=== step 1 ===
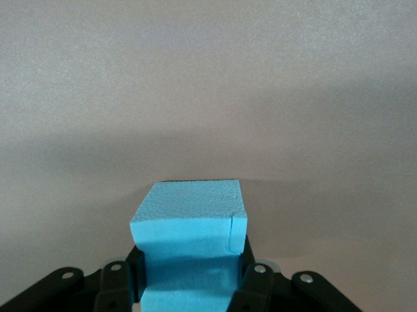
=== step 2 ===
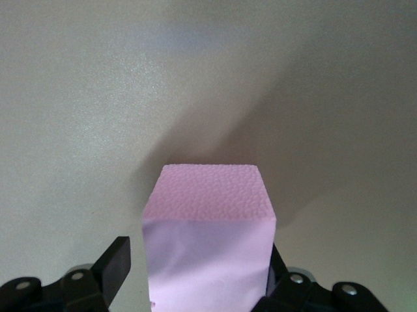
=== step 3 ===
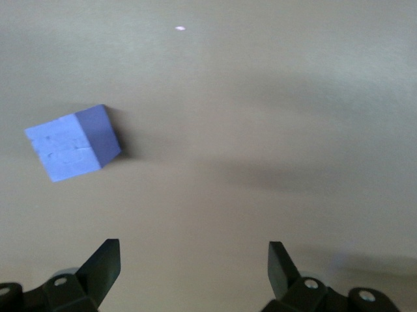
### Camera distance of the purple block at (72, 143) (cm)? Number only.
25.3

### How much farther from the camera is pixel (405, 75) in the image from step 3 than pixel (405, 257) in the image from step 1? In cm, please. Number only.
8.4

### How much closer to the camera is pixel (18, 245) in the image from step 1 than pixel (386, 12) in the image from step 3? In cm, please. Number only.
4.9

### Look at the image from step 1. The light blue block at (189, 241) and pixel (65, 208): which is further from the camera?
pixel (65, 208)

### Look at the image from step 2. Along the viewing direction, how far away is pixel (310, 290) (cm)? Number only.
10.2

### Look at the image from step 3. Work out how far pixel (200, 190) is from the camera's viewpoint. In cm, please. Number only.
33.2

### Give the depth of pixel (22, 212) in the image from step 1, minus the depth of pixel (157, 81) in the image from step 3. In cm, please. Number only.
-9.0

